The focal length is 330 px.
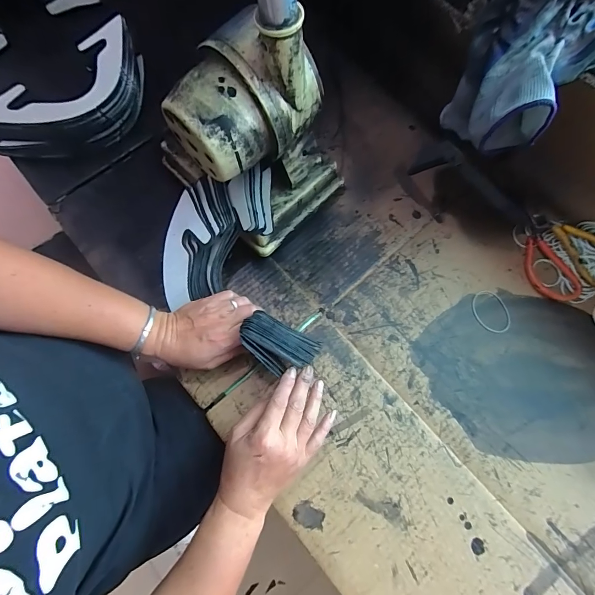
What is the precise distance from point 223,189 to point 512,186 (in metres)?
0.410

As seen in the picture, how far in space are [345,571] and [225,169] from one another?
45.0 centimetres

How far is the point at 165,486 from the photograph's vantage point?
0.375 m

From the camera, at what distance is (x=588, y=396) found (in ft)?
1.313

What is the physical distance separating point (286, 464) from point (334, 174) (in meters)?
0.373

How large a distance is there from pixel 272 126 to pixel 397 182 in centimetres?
24.2

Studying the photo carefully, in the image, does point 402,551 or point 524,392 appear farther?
point 524,392

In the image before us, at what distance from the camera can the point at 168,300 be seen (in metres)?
0.440

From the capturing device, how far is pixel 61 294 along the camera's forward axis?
13.39 inches

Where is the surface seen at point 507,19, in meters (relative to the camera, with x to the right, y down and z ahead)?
(0.214, -0.282, 0.335)

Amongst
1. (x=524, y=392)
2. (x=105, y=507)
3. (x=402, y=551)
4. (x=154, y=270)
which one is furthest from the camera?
(x=154, y=270)

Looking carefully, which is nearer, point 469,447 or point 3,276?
point 3,276

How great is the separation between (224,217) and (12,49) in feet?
1.875

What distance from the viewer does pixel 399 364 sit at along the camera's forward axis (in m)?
0.426

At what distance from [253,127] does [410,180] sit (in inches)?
10.65

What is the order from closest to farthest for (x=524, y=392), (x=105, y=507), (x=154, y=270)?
(x=105, y=507) → (x=524, y=392) → (x=154, y=270)

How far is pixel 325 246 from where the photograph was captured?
484 mm

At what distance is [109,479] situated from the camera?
0.309 metres

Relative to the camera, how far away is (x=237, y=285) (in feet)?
1.554

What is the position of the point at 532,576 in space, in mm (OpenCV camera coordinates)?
(259, 307, 347)

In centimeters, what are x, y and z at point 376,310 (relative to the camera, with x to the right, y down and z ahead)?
(10.8, 1.8, 45.0)

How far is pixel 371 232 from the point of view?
1.594ft

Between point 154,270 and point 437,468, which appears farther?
point 154,270
